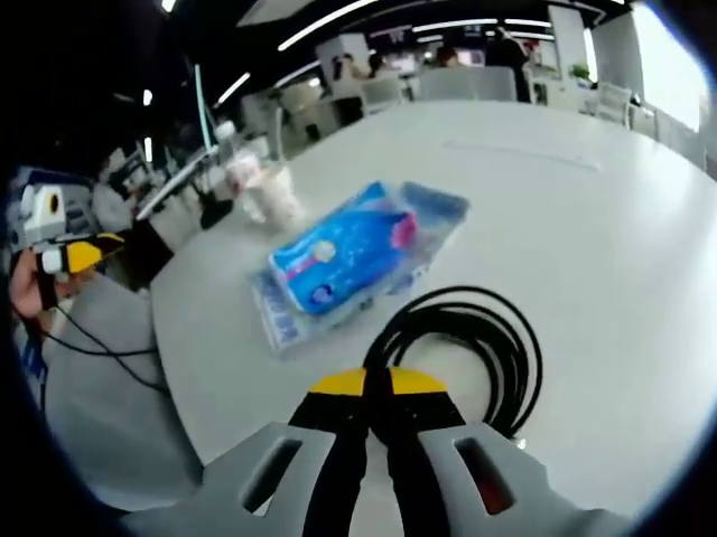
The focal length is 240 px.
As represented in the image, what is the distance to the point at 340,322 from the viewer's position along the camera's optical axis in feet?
0.59

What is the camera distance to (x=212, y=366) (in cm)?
17.8

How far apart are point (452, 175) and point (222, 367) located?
0.36 m

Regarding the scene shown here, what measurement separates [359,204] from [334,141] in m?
0.51

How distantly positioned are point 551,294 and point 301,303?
0.20 metres

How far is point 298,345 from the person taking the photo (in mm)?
176

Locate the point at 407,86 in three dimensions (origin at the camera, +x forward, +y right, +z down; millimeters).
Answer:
(2593, 512, -2426)

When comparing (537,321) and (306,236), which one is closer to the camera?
(537,321)

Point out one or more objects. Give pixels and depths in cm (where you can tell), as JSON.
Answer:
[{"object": "black cable", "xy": [493, 336]}, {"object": "cup", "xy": [271, 197], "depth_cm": 26.9}, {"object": "blue packet", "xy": [353, 256], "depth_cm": 20.5}]

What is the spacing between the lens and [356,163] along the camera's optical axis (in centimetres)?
42.3

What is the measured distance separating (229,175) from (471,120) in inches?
22.20

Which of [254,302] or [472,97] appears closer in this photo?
[254,302]

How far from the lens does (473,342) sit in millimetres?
136

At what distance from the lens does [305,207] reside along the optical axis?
347 millimetres

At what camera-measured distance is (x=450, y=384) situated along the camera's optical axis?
0.410ft

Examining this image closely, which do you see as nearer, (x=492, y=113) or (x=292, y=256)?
(x=292, y=256)

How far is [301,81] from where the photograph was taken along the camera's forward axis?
3.15 metres

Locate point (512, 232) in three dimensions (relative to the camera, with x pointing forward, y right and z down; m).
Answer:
(0.196, 0.135, -0.029)
